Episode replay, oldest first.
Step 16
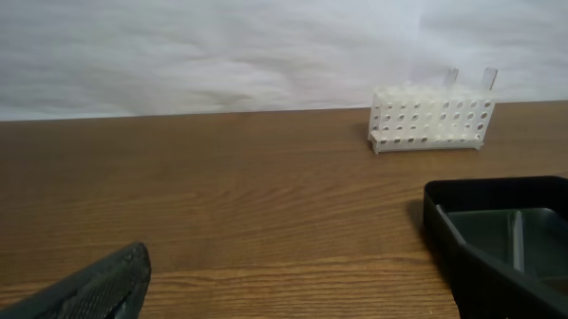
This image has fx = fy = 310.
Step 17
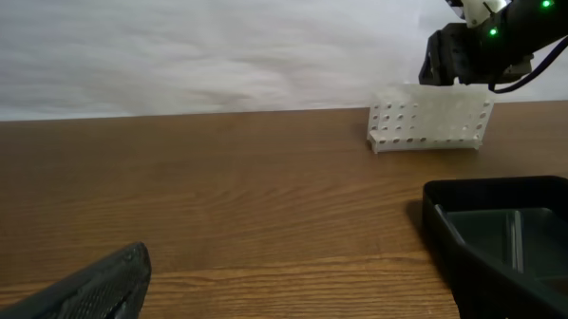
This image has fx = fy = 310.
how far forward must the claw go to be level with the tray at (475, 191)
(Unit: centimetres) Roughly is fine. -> Around 24 cm
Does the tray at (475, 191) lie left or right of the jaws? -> Right
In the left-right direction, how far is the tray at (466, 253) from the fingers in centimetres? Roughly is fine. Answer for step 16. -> Right by 5 cm
